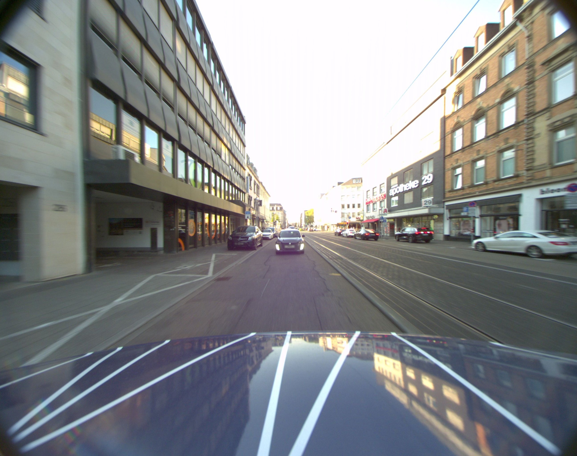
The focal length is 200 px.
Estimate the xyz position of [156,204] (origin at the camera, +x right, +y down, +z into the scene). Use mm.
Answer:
(-7681, -1468, 11679)

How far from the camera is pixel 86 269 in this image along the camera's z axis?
6.71m

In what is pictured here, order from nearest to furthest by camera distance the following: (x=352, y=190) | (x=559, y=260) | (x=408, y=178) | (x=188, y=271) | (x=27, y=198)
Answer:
(x=27, y=198)
(x=188, y=271)
(x=559, y=260)
(x=408, y=178)
(x=352, y=190)

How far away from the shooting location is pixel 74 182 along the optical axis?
6336 millimetres

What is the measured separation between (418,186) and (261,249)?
2247 centimetres

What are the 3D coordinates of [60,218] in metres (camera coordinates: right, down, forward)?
(-6.72, -0.35, 5.94)

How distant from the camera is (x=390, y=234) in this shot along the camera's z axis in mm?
33897

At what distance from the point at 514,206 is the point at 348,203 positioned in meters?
57.0

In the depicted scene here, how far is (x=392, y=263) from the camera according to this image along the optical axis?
8629mm

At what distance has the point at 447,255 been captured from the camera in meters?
12.0

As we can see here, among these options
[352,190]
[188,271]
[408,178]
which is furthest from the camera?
[352,190]

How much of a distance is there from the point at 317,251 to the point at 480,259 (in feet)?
28.7

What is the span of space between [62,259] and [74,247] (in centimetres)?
46

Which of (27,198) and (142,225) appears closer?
(27,198)

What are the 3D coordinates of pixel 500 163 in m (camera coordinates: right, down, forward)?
(16.67, -5.25, 16.03)

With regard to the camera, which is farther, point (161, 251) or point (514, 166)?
point (514, 166)

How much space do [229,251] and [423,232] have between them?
18.0 meters

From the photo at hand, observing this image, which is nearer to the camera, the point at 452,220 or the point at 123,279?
the point at 123,279

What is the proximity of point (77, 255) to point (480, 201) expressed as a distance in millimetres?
26107

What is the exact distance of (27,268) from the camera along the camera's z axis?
5.44 metres

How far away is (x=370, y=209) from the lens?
42.0 meters

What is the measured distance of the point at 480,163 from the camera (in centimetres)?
1791

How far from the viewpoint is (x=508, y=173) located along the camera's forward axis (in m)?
15.6
